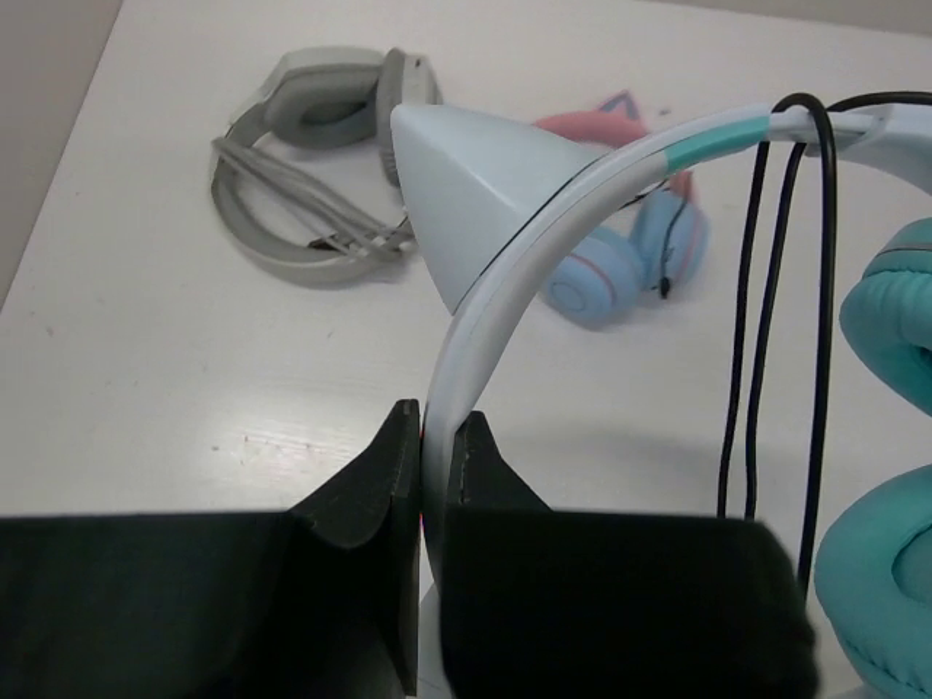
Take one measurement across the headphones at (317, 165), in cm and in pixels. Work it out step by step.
True size ≈ 20.0 cm
Endpoints: (294, 281), (342, 47)
Apparent size = sqrt((342 - 294)^2 + (281 - 47)^2) = 239 px
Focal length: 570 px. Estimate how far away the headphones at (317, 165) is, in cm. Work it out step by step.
Depth = focal length * true size / apparent size = 570 * 20.0 / 239 = 47.7 cm
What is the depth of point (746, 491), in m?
0.467
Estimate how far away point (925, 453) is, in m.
0.481
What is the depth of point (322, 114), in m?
0.505
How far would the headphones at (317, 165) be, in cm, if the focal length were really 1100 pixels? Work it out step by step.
Depth = focal length * true size / apparent size = 1100 * 20.0 / 239 = 92.1 cm
